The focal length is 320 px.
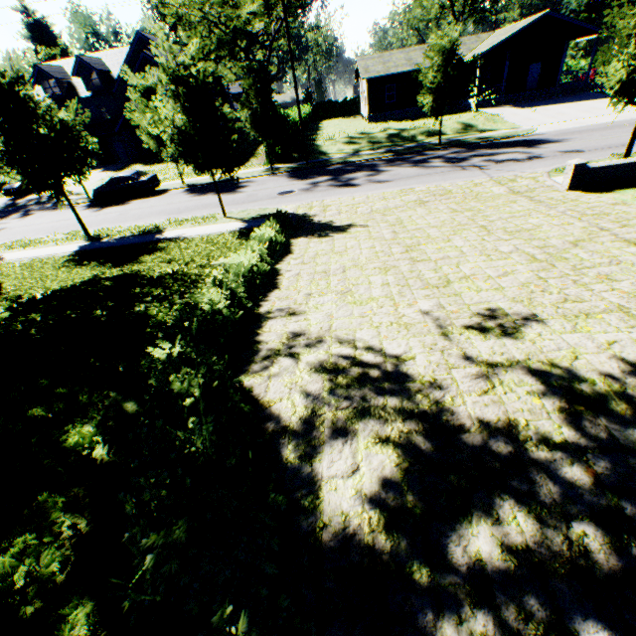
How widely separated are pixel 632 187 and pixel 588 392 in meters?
11.9

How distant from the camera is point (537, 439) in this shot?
10.0 feet

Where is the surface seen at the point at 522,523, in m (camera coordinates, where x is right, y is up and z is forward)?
(1.62, -1.63, 2.52)

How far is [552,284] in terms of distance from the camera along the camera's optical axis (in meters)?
5.50

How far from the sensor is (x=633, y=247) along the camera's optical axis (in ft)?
20.8

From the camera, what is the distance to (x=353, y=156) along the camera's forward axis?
2378cm

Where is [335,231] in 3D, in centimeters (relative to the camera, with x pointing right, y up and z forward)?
(60, 298, 1088)

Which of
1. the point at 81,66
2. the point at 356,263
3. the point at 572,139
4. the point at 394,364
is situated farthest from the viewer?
the point at 81,66

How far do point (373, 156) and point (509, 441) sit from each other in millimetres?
23284

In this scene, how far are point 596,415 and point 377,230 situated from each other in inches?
318

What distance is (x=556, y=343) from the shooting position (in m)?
4.13

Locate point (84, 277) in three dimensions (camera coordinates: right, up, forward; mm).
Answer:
(-7145, 1234, 9750)

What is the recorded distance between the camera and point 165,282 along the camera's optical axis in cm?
783

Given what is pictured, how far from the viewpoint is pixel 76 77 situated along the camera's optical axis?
115 feet

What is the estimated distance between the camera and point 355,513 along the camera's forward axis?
9.05ft

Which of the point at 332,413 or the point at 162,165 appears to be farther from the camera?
the point at 162,165

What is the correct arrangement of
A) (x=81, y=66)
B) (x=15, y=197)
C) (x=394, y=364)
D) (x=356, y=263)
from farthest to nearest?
(x=81, y=66)
(x=15, y=197)
(x=356, y=263)
(x=394, y=364)

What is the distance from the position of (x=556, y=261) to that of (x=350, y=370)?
5.08 meters

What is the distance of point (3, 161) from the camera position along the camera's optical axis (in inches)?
491

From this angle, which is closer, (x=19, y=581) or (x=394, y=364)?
(x=19, y=581)

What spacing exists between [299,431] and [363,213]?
1080 cm

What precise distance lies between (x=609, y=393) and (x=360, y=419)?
8.67 ft

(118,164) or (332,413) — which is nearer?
(332,413)
